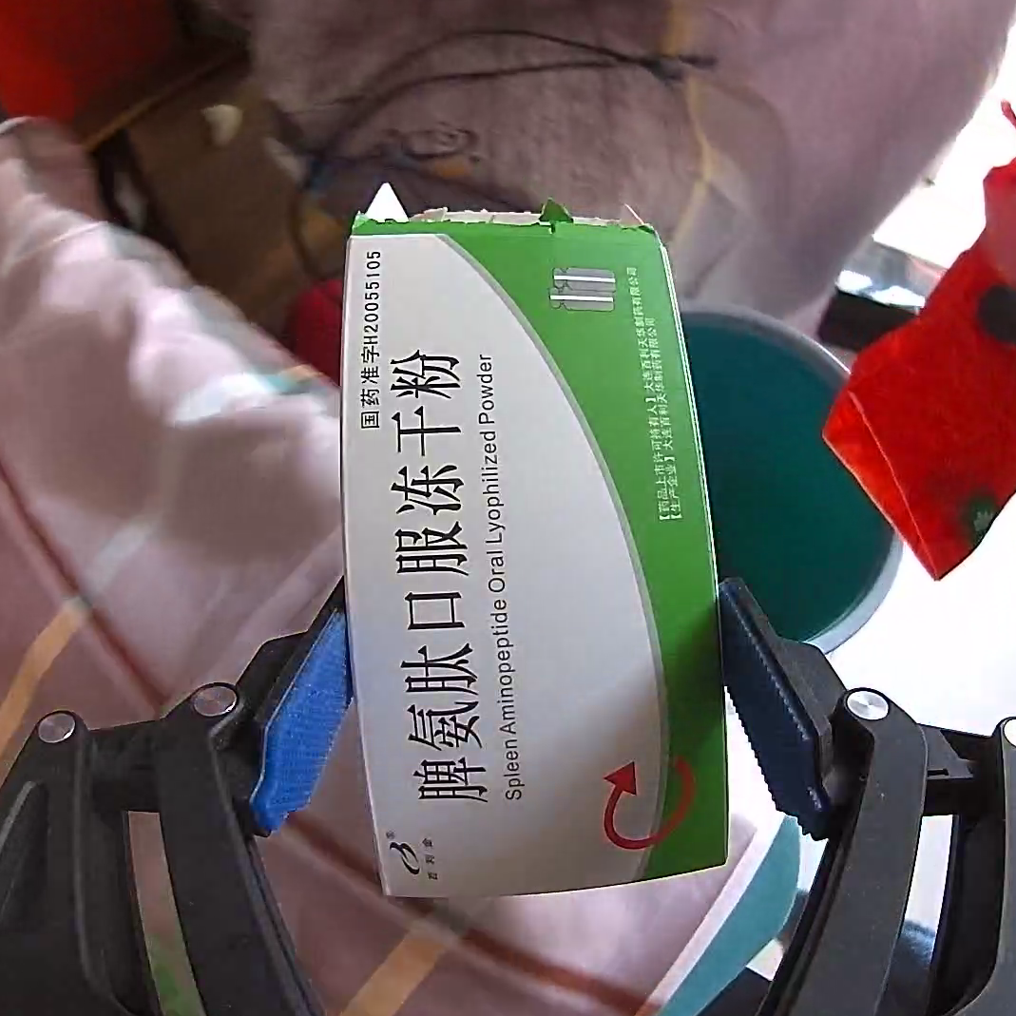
Q: Would the NumPy slice img[:, img.shape[1] // 2:] include the part of the teal bin seen at <795, 528>?
A: yes
Q: Hit the teal bin seen at <795, 528> from its right side, as seen in the image: would it move toward the picture's middle?
A: yes
